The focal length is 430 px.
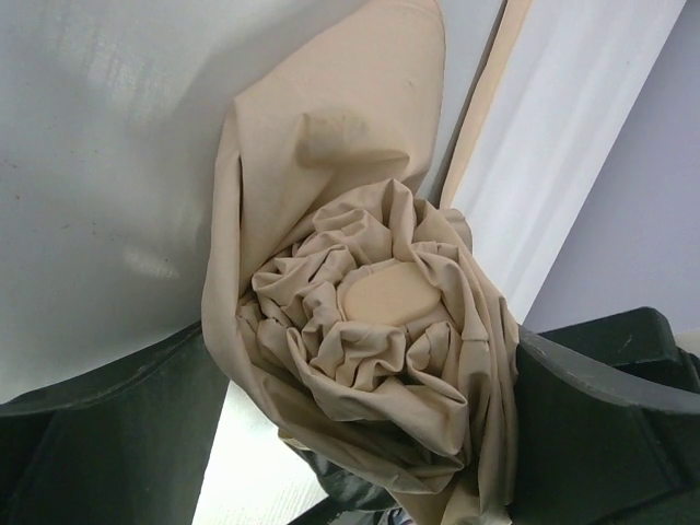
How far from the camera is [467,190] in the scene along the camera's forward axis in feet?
0.872

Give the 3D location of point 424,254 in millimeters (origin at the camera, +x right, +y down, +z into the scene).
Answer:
(18, -2, 106)

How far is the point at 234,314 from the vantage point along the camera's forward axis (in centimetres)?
10.6

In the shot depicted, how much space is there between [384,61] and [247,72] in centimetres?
4.8

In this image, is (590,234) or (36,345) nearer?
(36,345)

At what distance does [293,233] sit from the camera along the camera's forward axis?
0.121 meters

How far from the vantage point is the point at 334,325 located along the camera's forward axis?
0.097 metres

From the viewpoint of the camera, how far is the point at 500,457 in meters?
0.102

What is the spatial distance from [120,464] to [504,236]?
351 millimetres

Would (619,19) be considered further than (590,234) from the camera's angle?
No

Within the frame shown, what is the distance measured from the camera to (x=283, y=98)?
11.7 cm

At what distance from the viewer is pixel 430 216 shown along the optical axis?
4.70 inches

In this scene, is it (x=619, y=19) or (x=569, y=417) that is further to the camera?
(x=619, y=19)

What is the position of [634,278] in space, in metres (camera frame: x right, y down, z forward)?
(0.449, 0.026, 0.664)

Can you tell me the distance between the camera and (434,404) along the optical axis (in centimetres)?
9.5

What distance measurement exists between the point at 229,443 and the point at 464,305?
133mm

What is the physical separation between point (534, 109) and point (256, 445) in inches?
10.97

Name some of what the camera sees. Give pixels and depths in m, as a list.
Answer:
- flat cap (392, 293): 0.104 m
